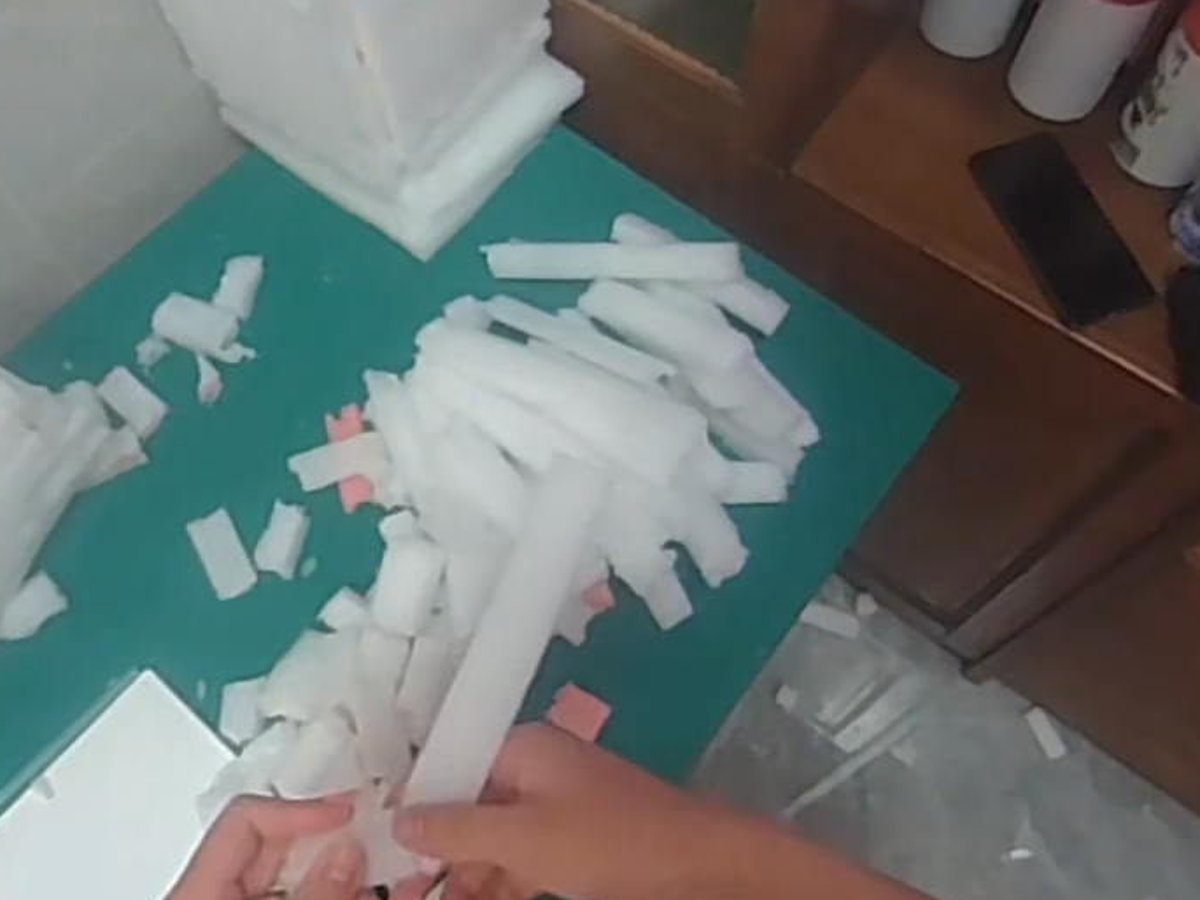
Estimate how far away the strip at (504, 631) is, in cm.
46.7
